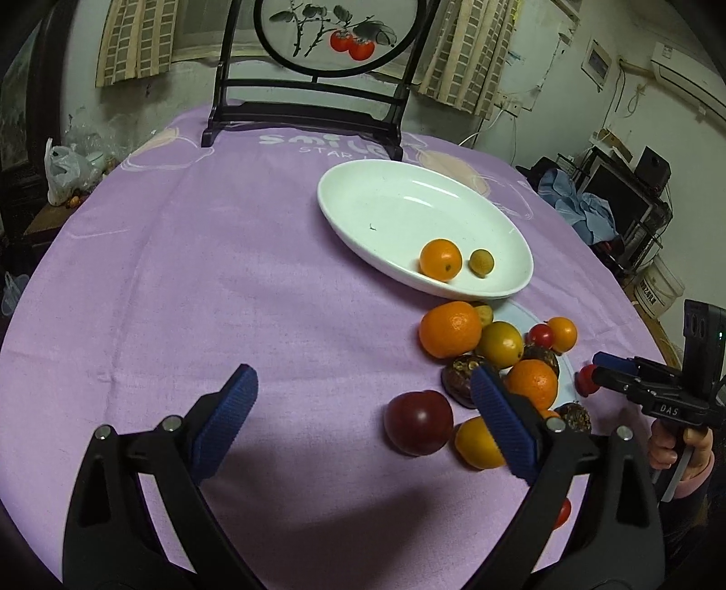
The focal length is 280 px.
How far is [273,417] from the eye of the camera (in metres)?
0.139

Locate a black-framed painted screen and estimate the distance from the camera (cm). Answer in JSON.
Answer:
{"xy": [313, 82], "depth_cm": 39.3}

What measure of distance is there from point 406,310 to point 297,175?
0.225m

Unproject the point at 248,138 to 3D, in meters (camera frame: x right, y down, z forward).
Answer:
(-0.192, -0.253, 0.393)

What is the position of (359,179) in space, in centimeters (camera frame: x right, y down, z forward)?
(-0.5, -13.6, 33.3)

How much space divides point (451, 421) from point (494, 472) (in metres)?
0.063

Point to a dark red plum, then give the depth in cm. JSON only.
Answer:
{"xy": [419, 422], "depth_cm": 12.8}

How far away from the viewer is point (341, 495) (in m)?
0.117

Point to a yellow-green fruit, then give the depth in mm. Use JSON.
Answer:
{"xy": [481, 262], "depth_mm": 267}

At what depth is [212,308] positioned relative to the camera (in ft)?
0.570

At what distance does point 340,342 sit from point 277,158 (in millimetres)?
294

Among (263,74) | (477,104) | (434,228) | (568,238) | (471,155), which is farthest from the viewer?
(477,104)

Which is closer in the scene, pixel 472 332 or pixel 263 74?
pixel 472 332

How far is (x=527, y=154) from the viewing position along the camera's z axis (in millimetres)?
1216

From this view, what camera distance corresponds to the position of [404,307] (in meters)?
0.226

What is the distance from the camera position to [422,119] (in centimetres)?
103.9

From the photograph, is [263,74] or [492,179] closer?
[492,179]

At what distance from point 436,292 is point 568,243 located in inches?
17.02

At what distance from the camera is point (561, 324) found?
22.7cm

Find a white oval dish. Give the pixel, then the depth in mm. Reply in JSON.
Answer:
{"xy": [399, 204], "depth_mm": 339}

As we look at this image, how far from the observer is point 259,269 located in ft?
0.688
